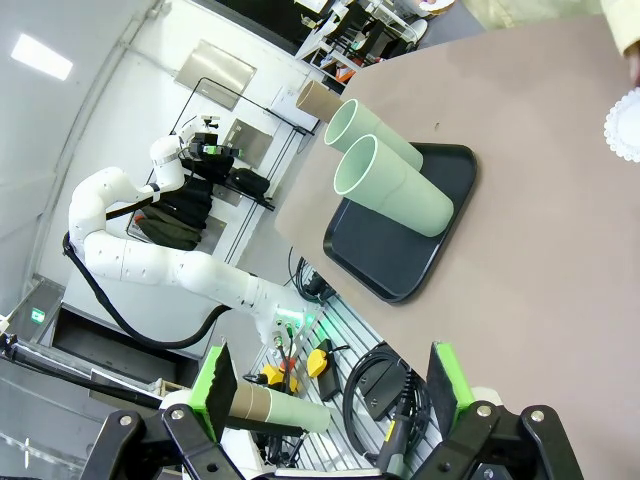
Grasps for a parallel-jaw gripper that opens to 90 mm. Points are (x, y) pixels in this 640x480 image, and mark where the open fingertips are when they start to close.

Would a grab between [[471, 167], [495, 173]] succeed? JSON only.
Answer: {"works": false, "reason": "off_balance"}

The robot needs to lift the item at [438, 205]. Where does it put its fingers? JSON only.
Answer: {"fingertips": [[359, 208], [395, 147]]}

